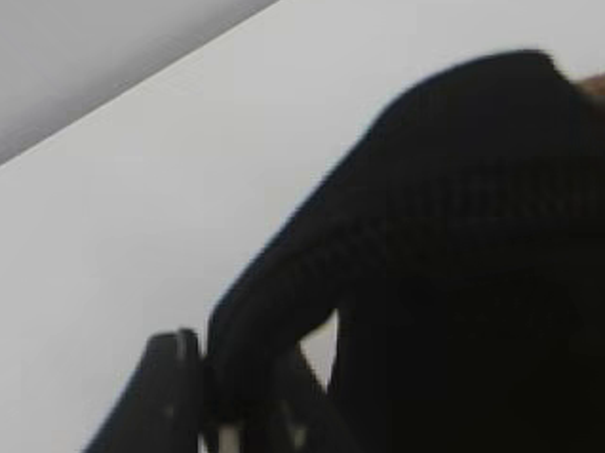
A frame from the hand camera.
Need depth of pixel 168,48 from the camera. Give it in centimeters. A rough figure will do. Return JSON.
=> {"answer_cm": 52}
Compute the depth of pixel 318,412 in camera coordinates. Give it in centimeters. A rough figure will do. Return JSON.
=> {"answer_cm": 10}
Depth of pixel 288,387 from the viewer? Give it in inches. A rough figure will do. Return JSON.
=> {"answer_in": 4}
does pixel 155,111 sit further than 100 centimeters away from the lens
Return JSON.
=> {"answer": false}
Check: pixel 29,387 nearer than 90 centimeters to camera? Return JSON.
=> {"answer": true}
